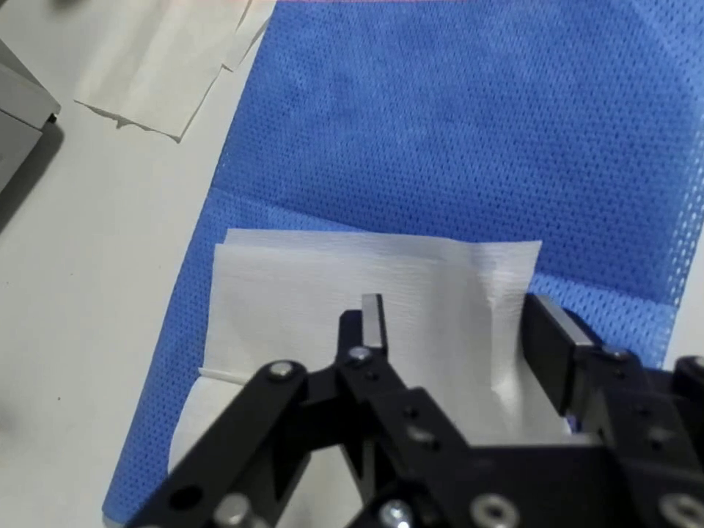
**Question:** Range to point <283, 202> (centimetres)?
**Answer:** 30.8 centimetres

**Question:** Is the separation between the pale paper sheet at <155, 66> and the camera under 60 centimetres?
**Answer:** yes

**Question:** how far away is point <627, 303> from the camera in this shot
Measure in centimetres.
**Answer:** 21.1 centimetres

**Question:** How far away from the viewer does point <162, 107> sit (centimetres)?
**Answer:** 36.6 centimetres

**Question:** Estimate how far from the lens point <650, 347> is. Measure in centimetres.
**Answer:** 19.9 centimetres

